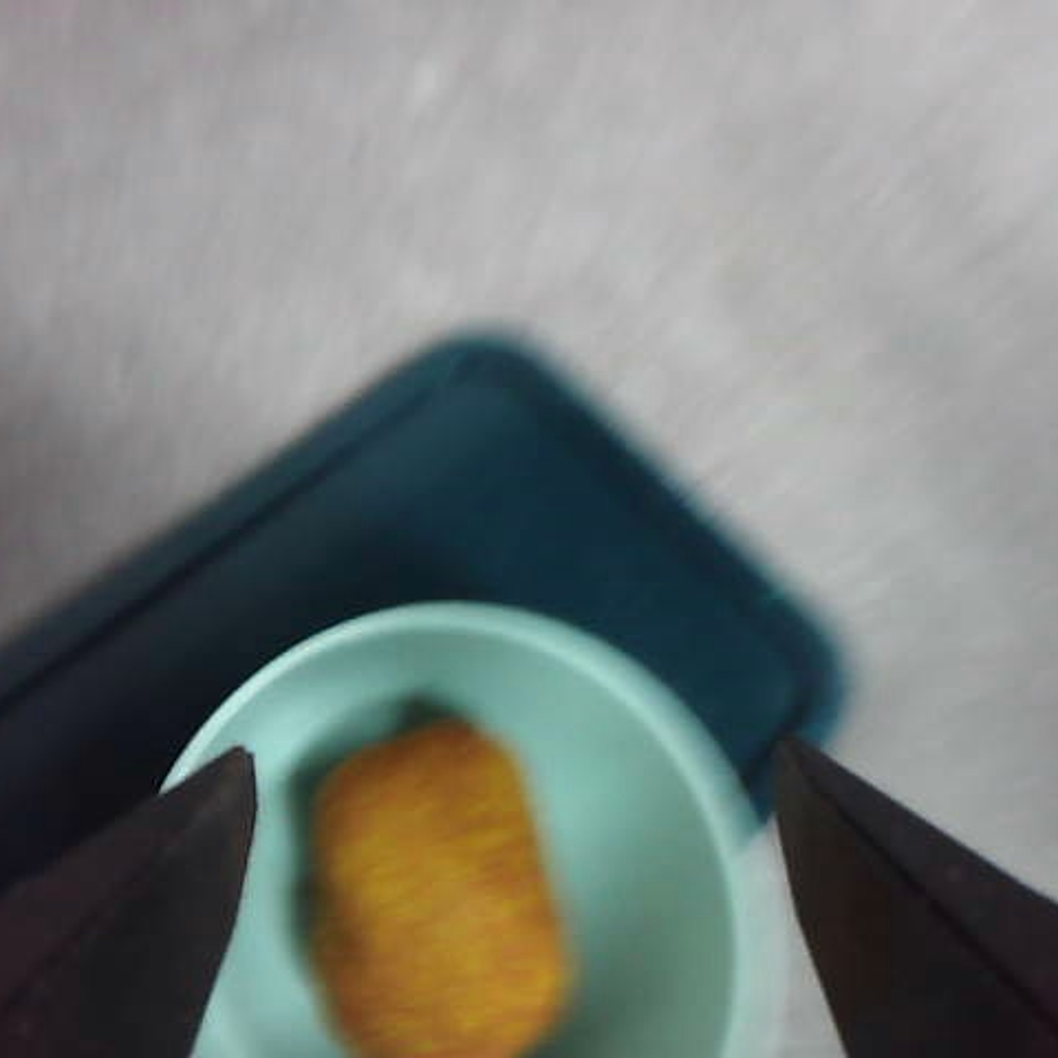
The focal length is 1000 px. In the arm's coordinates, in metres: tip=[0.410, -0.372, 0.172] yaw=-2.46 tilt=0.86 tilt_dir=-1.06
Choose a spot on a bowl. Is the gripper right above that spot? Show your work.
Bowl: pixel (671, 913)
Going straight down, the gripper lands at: (433, 890)
Gap right in the picture ≈ 0.052 m
Gap up in the picture ≈ -0.004 m
Picture right, in the arm's axes = (cos(yaw), sin(yaw)) = (cos(-2.46), sin(-2.46)) = (-0.777, -0.630)
Picture up, in the arm's axes = (-sin(yaw), cos(yaw)) = (0.630, -0.777)
Move = gap right × picture right + gap up × picture up = 0.052 × (-0.777, -0.630) + (-0.004) × (0.630, -0.777) = (-0.043, -0.030) m
New position = tip + move = (0.410, -0.372) + (-0.043, -0.030) = (0.367, -0.402) m
Distance to move = √((-0.043)² + (-0.030)²) = 0.052 m
Lined up (within 0.02 m)? 0.052 ≥ 0.02, so no
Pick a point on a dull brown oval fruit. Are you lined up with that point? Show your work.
Dull brown oval fruit: pixel (441, 959)
Going straight down, the gripper lands at: (433, 890)
Gap right in the picture ≈ 0.002 m
Gap up in the picture ≈ -0.013 m
Picture right, in the arm's axes = (cos(yaw), sin(yaw)) = (cos(-2.46), sin(-2.46)) = (-0.777, -0.630)
Picture up, in the arm's axes = (-sin(yaw), cos(yaw)) = (0.630, -0.777)
Move = gap right × picture right + gap up × picture up = 0.002 × (-0.777, -0.630) + (-0.013) × (0.630, -0.777) = (-0.010, 0.009) m
New position = tip + move = (0.410, -0.372) + (-0.010, 0.009) = (0.400, -0.363) m
Distance to move = √((-0.010)² + 0.009²) = 0.013 m
Lined up (within 0.02 m)? 0.013 < 0.02, so yes
